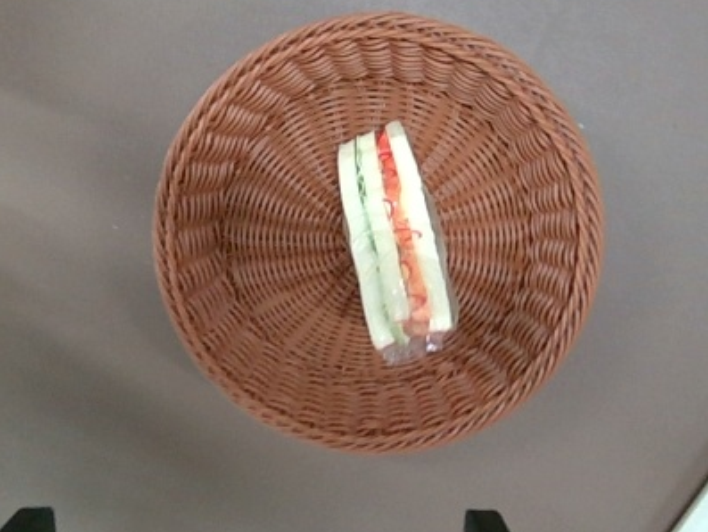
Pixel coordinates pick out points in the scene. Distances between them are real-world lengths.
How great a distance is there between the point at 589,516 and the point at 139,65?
19.17 inches

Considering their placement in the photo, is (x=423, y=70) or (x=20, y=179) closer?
(x=423, y=70)

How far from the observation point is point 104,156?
0.504 m

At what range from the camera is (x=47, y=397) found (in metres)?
0.551

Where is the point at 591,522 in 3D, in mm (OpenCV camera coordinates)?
(190, 206, 555)

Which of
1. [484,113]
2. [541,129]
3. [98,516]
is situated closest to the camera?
[541,129]

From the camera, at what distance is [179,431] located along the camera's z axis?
55.3 centimetres

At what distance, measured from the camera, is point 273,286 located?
50.9 centimetres

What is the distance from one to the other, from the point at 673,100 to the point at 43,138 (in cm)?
44.4

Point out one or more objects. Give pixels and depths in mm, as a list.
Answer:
- basket [259,243]: 503 mm

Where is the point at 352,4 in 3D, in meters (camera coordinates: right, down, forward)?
(-0.002, -0.176, 0.473)

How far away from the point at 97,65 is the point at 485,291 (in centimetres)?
32.1

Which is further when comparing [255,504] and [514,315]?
[255,504]

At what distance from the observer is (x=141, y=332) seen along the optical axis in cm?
53.5

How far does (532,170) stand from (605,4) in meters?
0.117

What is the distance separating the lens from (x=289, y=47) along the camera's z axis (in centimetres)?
42.5

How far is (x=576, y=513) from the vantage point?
0.554 metres

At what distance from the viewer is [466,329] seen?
507mm
